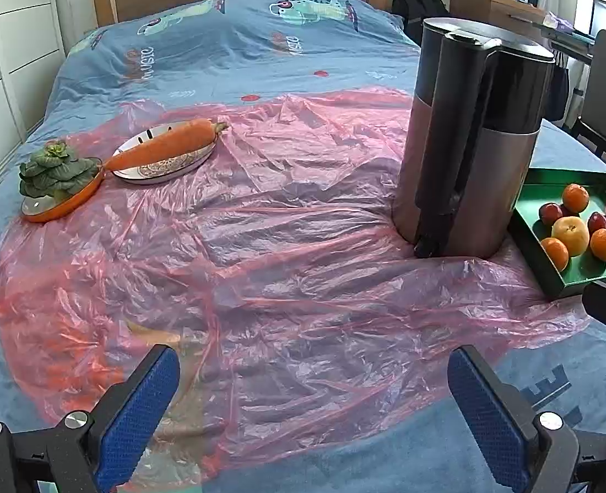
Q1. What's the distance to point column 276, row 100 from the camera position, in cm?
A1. 62.2 cm

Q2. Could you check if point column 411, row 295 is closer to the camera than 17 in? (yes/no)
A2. yes

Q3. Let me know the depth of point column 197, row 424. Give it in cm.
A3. 22.4 cm

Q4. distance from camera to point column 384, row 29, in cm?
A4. 121.3 cm

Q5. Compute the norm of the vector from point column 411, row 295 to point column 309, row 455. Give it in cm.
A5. 17.0 cm

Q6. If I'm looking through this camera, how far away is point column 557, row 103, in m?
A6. 1.359 m

